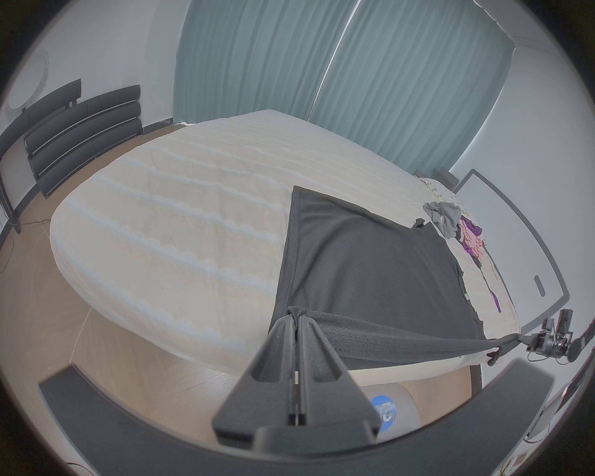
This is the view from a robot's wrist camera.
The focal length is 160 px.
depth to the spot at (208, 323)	15 centimeters.
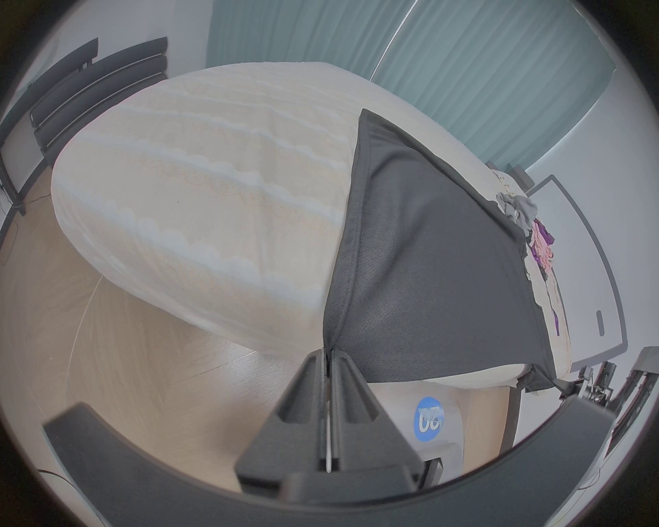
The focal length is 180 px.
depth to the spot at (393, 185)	19 centimeters.
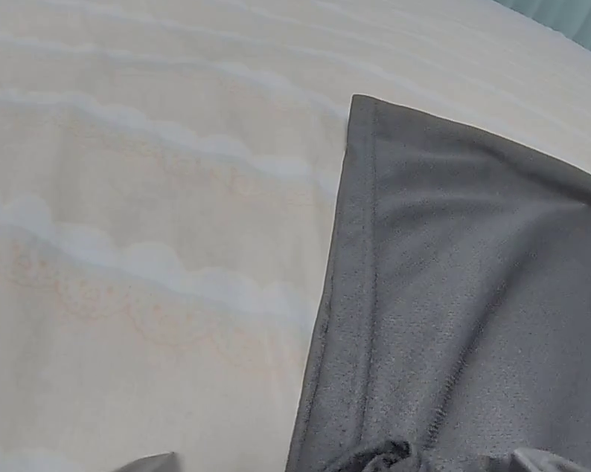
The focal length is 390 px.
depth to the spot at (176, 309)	13 centimeters.
